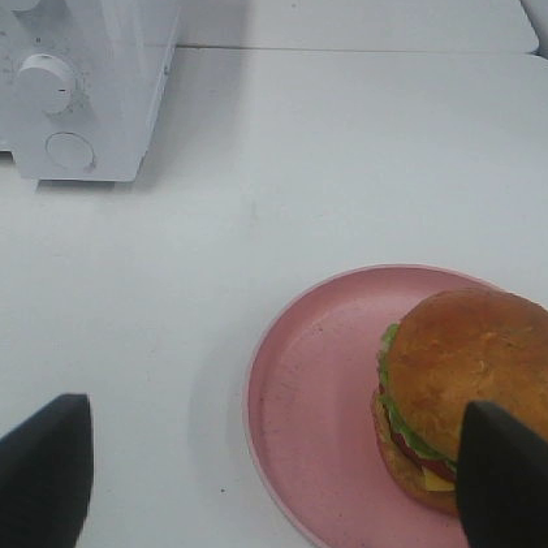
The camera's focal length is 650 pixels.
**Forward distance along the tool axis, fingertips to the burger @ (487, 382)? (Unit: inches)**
approximately 6 in

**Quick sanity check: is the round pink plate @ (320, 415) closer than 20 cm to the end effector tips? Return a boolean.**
false

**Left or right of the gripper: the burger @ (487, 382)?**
right

